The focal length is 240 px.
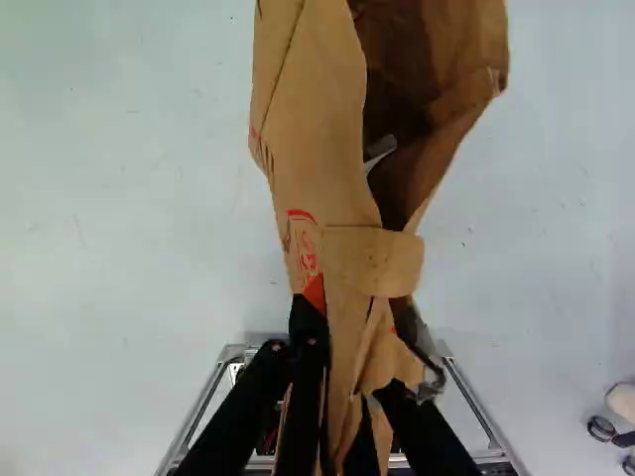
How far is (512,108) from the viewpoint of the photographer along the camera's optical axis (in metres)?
0.493

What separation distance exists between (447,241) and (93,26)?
2.905 ft

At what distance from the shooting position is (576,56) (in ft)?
1.518

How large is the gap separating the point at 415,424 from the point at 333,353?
0.046 m

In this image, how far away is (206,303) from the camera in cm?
62.4

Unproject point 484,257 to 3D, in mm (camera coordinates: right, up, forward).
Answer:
(397, -25, 593)

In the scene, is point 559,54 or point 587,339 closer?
point 559,54

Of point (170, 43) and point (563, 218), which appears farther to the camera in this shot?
point (563, 218)

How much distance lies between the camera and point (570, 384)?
73.5 cm

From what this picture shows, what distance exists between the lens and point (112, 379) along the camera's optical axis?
0.697 meters

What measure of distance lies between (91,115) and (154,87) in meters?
0.156

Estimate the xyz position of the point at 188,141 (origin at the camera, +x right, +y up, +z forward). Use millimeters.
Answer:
(-302, 230, 506)

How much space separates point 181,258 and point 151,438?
2.249ft

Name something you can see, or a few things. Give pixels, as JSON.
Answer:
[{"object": "bag", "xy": [326, 169]}]

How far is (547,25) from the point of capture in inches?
17.56

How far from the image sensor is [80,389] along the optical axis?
70.9cm

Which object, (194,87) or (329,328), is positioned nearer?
(329,328)

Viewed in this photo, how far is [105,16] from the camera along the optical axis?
1.420 ft
